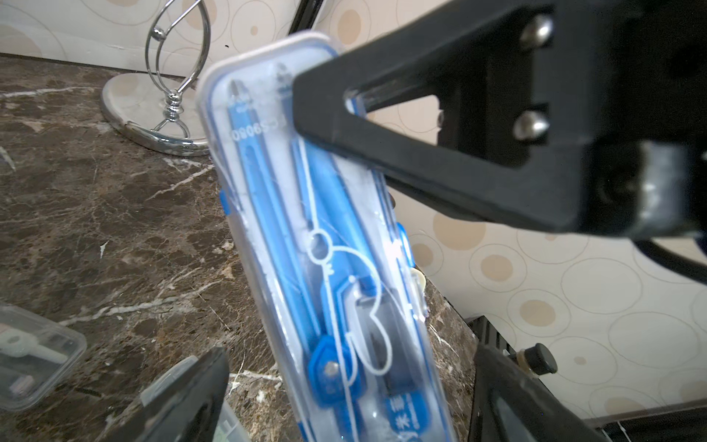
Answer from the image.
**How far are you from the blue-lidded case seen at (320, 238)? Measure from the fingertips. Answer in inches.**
2.0 inches.

